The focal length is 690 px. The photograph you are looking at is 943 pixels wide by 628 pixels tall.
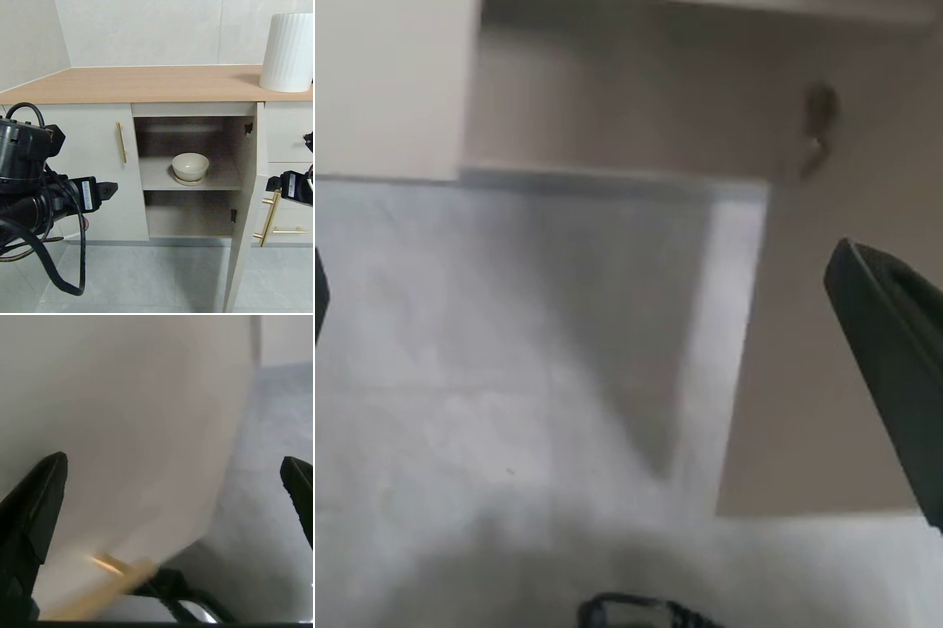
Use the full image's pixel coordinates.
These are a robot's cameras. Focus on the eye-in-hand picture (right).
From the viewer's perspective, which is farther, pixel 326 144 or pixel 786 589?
pixel 786 589

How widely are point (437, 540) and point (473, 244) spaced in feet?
1.172

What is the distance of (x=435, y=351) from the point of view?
788 mm

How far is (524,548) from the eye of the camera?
75.6 cm

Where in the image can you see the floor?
[574, 257]

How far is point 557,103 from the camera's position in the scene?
0.759 meters

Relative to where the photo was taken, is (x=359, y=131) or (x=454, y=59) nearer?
(x=454, y=59)

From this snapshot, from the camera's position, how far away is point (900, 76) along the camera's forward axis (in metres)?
0.622

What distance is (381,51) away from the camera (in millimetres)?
521

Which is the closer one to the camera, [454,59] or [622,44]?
[454,59]

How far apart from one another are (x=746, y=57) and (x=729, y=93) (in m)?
0.047

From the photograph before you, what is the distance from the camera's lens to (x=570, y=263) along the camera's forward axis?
875 millimetres

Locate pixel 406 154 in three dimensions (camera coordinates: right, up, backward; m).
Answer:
(-0.232, 0.166, -0.674)

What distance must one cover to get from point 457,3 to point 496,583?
58.8 cm

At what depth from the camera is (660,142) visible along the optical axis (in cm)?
78.8

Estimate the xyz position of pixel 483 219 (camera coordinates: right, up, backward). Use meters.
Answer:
(-0.189, 0.121, -0.853)

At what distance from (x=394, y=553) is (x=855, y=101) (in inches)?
26.23

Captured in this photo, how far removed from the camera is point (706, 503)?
0.833 m
